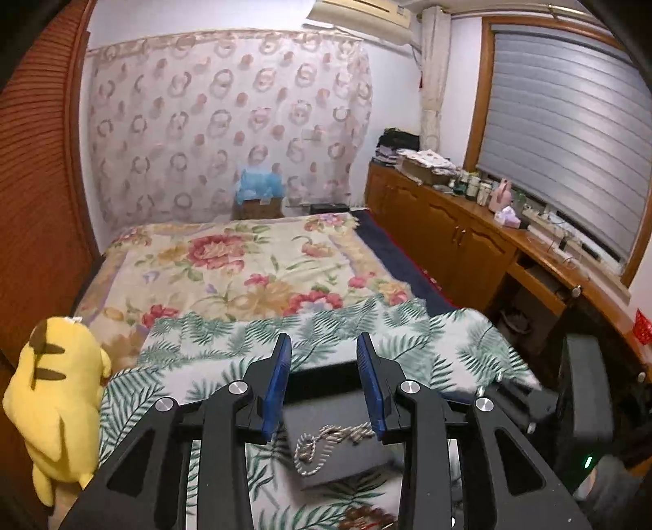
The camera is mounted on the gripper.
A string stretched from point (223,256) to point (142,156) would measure 127.3 centimetres.
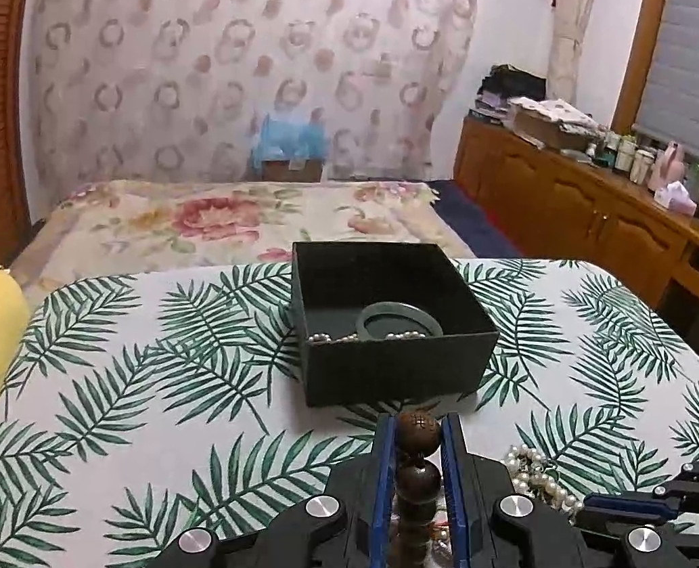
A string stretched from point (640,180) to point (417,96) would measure 122.4 centimetres.
